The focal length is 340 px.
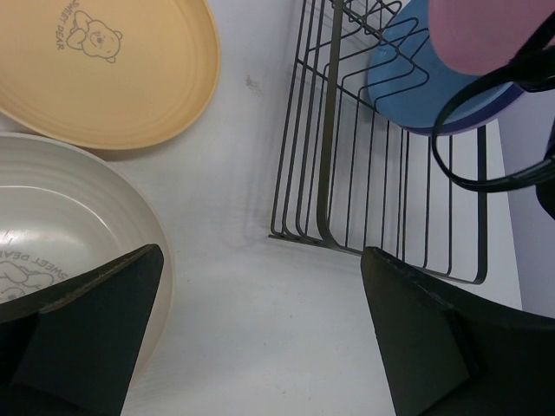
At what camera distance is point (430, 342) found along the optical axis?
8.5cm

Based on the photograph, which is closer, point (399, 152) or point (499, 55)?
point (499, 55)

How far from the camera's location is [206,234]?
0.305m

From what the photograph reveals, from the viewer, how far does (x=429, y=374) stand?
0.086 metres

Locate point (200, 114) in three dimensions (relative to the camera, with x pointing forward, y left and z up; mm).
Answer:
(293, 63, 85)

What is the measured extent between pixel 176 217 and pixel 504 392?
0.263m

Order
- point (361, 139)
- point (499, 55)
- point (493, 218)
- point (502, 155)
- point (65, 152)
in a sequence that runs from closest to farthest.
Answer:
point (65, 152) < point (499, 55) < point (361, 139) < point (493, 218) < point (502, 155)

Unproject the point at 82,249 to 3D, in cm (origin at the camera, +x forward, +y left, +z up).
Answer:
(24.6, 14.0, -2.6)

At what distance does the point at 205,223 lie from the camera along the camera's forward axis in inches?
12.06

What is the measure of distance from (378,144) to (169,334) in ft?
1.166

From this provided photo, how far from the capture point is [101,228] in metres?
0.255

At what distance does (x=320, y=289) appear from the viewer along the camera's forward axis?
14.74 inches

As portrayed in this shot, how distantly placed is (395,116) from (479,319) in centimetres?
39.0

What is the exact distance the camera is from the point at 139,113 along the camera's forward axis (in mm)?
281

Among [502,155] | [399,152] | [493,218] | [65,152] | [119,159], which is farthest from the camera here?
[502,155]

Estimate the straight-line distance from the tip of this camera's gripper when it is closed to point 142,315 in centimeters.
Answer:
5.4

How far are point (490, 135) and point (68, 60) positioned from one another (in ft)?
2.416

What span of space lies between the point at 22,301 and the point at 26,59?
0.234 metres

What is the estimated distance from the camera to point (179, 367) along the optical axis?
0.277 meters

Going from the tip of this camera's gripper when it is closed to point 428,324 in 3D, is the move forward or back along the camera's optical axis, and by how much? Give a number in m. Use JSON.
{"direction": "back", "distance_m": 0.063}

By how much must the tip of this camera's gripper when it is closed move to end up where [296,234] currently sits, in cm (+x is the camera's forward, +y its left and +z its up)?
(21.3, -2.9, -0.6)

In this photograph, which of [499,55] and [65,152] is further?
[499,55]

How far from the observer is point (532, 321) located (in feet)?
0.218

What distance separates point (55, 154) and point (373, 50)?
432mm

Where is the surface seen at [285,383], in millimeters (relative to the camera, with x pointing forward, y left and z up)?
(334, -12, -169)

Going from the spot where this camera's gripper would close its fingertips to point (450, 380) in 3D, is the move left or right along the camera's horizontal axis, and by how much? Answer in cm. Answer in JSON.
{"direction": "right", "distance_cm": 4.5}
